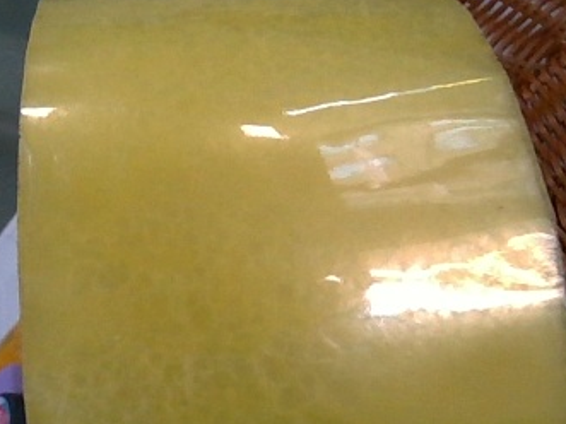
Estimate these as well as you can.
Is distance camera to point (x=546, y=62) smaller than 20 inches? Yes.
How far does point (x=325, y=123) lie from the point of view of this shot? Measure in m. About 0.067 meters from the camera.
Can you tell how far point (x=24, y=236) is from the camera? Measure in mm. It's roughly 61 millimeters from the lens.
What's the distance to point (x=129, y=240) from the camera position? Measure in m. 0.061 meters from the camera.
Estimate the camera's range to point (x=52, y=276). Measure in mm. The camera is 60 millimeters from point (x=52, y=276).
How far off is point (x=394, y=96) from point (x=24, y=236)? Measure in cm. About 3.8 centimeters, straight-line.
